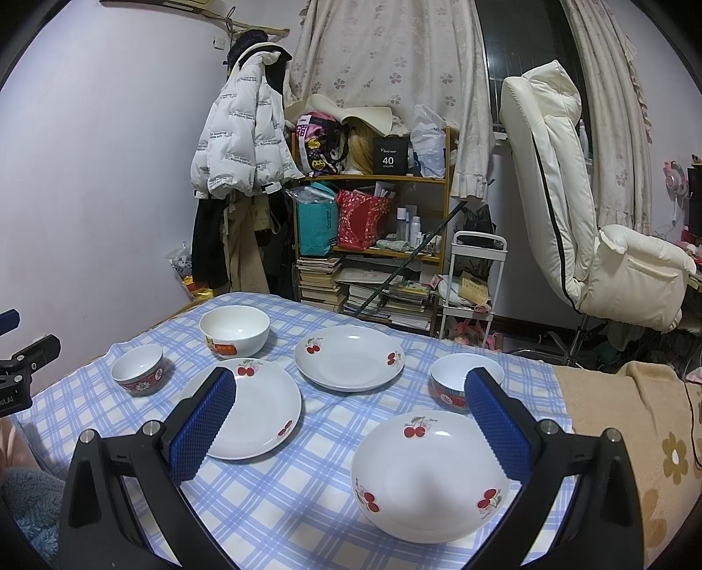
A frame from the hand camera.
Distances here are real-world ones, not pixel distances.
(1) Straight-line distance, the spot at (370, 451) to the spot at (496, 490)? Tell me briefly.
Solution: Just about 6.3 inches.
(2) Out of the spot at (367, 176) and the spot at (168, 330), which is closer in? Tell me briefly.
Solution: Should be the spot at (168, 330).
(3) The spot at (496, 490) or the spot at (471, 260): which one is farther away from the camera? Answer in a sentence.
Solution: My answer is the spot at (471, 260).
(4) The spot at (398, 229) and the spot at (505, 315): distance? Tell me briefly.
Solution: approx 29.1 inches
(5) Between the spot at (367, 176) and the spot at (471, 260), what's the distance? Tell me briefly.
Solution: Around 21.5 inches, point to point.
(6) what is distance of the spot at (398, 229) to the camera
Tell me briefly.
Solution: 44.5 inches, roughly.
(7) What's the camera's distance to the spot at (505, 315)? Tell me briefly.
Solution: Roughly 49.2 inches.
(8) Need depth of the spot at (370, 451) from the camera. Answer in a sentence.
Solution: I'd say 11.0 inches.
